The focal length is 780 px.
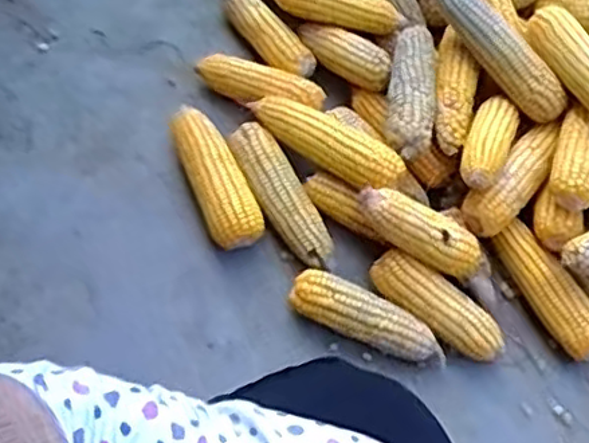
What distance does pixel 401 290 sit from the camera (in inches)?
32.24

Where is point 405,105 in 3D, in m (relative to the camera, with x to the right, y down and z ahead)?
(0.123, -0.129, 0.845)

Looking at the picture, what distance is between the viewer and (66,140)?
2.931ft

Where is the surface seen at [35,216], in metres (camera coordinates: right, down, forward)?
(-0.276, -0.007, 0.854)

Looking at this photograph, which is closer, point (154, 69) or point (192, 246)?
point (192, 246)

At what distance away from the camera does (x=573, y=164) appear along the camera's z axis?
81.4cm

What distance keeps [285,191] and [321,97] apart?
0.442 feet

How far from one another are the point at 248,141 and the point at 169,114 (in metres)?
0.115

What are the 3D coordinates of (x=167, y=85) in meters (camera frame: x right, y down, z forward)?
(-0.155, -0.167, 0.949)

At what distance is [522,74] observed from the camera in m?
0.853

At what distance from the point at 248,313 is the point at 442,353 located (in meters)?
0.212

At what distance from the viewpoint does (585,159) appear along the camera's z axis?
0.818m

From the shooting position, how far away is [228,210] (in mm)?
827

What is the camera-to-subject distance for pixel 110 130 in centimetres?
90.4

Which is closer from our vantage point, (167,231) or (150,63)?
(167,231)

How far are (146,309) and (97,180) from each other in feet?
0.491

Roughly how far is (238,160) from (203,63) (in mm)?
136

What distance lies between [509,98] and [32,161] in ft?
1.772

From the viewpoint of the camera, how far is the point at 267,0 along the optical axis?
96.7cm

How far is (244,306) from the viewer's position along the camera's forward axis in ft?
2.843
